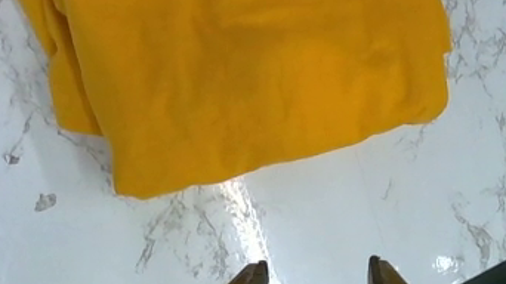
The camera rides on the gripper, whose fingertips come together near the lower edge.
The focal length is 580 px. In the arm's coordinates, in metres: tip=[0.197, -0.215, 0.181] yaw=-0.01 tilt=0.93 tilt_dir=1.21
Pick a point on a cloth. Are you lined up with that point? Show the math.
Cloth: at (233, 6)
Spot straight below the gripper: (181, 230)
Gap right in the picture ≈ 0.017 m
Gap up in the picture ≈ 0.108 m
Picture right, in the arm's axes = (cos(yaw), sin(yaw)) = (cos(-0.01), sin(-0.01)) = (1.000, -0.010)
Picture up, in the arm's axes = (-sin(yaw), cos(yaw)) = (0.010, 1.000)
Move = gap right · picture right + gap up · picture up = 0.017 · (1.000, -0.010) + 0.108 · (0.010, 1.000) = (0.018, 0.108) m
New position = tip + move = (0.197, -0.215) + (0.018, 0.108) = (0.215, -0.107) m
Distance to move = √(0.018² + 0.108²) = 0.109 m
Lined up (within 0.02 m)? 0.109 ≥ 0.02, so no
